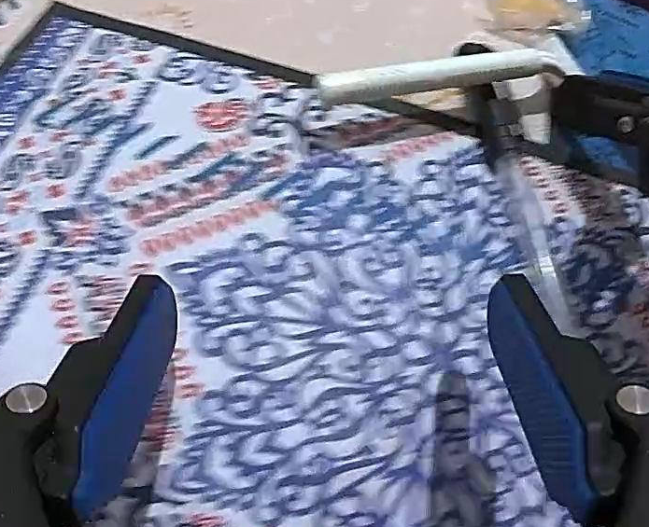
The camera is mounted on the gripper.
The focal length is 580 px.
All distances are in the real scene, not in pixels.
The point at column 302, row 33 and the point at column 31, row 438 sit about 16.4 centimeters from each other.
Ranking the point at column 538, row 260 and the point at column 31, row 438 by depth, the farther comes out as the point at column 538, row 260.
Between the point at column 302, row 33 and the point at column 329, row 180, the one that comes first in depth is the point at column 329, row 180.
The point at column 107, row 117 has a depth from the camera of 16.8 centimeters.
